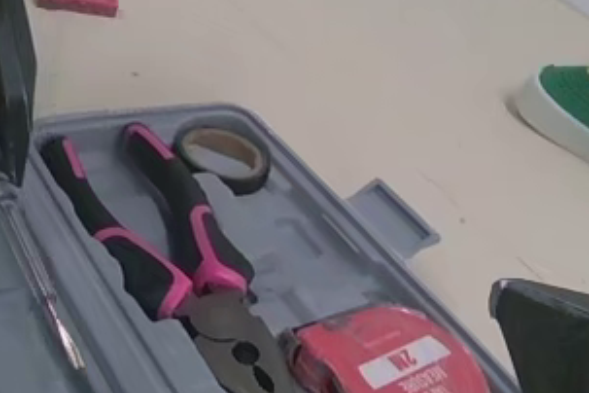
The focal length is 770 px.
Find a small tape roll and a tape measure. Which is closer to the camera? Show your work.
Small tape roll: at (226, 142), depth ~ 35.4 cm
Tape measure: at (399, 382), depth ~ 24.6 cm
Compare the depths: 24.6 < 35.4
Closer to the camera: tape measure
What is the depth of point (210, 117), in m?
0.357
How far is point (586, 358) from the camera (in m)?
0.079
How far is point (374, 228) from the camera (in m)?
0.315
